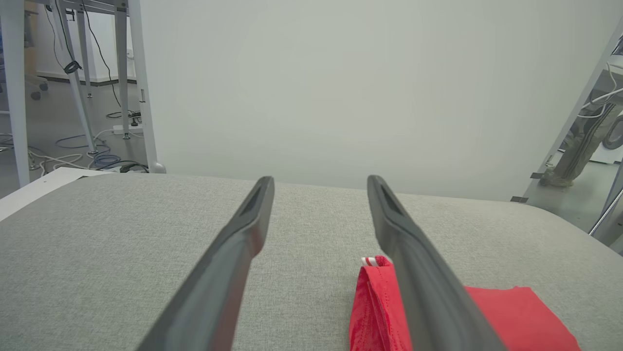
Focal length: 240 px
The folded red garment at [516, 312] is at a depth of 23 centimeters.
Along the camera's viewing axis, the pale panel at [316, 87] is 62 centimeters out.
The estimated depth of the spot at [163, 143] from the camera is 69 centimeters.
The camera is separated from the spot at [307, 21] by 55 centimeters.
